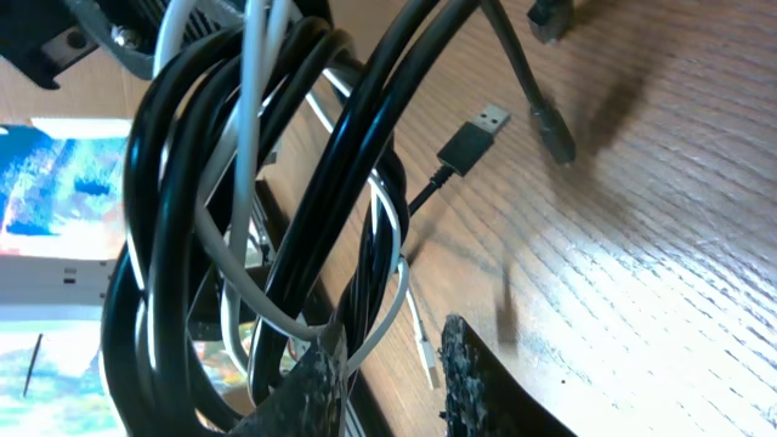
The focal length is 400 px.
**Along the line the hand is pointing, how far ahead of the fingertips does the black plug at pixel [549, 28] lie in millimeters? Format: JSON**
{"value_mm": 103}

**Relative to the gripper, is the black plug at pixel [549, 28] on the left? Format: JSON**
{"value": false}

